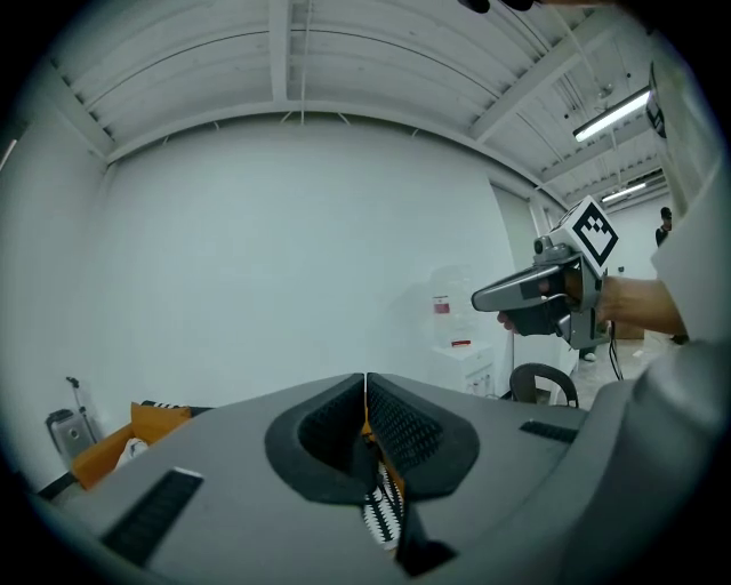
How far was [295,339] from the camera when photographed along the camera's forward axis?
100.5 cm

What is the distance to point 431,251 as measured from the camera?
135.0 centimetres

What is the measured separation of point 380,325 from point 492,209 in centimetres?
195.9

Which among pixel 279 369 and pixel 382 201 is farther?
pixel 382 201

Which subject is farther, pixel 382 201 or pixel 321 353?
pixel 382 201

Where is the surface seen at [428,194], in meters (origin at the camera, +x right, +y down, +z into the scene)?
(0.579, -0.881, 1.433)

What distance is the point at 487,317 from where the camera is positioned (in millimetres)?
1429

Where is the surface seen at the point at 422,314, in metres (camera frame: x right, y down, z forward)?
(0.419, 0.187, 1.257)

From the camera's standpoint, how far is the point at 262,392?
89.9 cm

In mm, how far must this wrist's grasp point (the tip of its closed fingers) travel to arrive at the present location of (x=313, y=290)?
1022

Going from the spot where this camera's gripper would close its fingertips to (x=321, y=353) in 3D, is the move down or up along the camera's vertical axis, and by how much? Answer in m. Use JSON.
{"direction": "down", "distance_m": 0.349}

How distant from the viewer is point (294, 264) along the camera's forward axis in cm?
105.9

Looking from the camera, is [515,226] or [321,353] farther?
[515,226]

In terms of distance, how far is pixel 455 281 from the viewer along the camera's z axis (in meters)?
1.035

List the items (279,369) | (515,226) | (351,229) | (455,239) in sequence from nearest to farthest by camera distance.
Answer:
(279,369)
(351,229)
(455,239)
(515,226)

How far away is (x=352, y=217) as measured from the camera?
3.945 feet

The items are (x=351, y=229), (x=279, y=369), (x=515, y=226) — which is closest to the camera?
(x=279, y=369)

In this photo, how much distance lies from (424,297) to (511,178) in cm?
274.7

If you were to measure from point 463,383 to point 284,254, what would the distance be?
4.525 feet

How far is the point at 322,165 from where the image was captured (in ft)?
3.913

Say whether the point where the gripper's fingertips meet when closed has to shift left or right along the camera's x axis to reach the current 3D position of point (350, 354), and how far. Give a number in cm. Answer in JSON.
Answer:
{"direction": "left", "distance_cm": 11.3}

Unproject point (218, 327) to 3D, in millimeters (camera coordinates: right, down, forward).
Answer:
(-921, 235, 879)

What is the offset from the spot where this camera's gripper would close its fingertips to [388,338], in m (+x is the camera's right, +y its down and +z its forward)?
(0.149, 0.285, 1.055)

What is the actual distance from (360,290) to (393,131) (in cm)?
174.4

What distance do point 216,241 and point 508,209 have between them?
351.6 centimetres

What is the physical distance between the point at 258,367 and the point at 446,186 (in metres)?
2.208

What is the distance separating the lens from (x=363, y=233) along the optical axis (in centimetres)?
121.0
